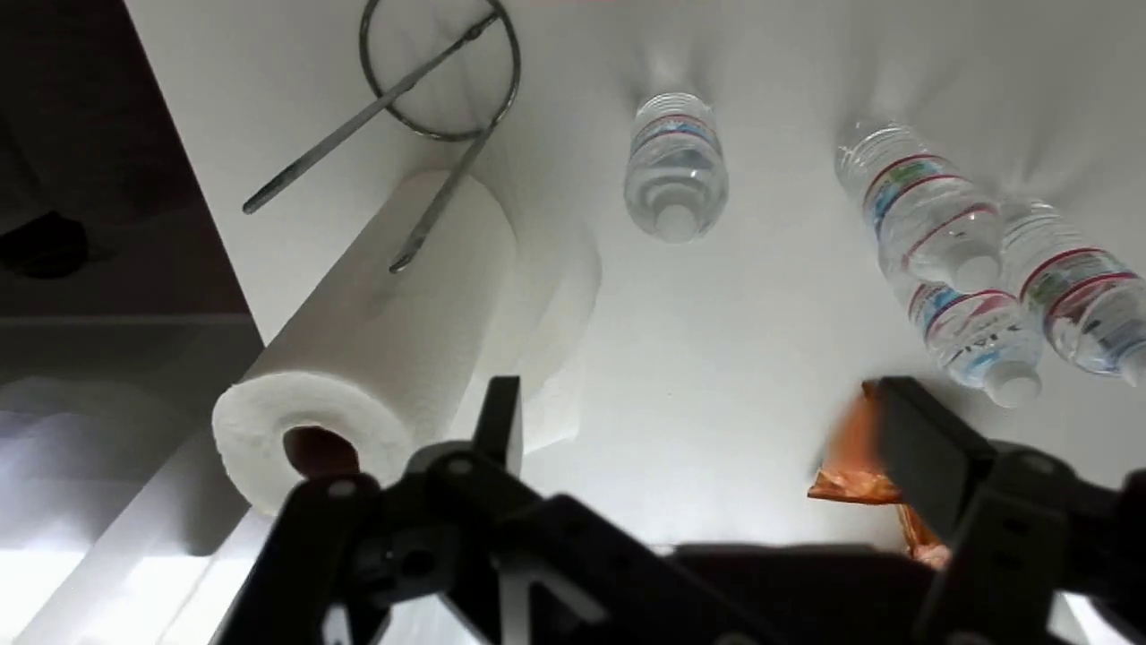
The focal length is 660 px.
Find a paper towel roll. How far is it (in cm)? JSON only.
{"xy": [360, 374], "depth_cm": 33.4}
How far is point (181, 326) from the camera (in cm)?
164.1
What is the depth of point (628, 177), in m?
0.397
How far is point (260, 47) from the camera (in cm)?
52.2
